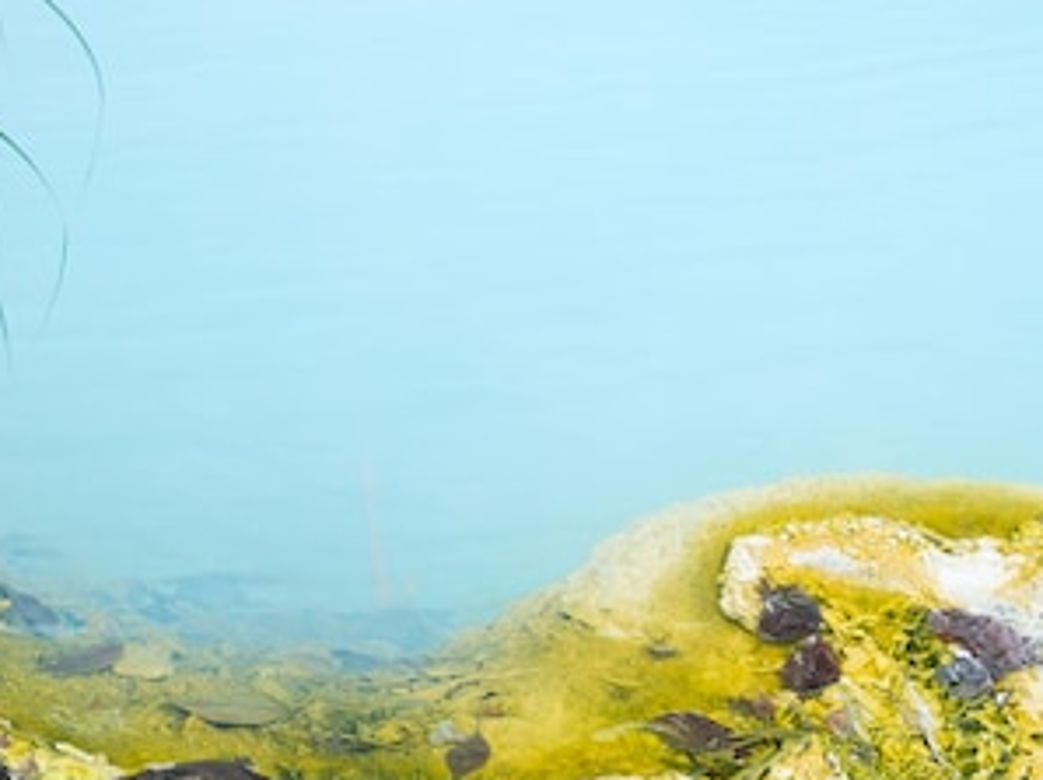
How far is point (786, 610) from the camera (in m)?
2.496
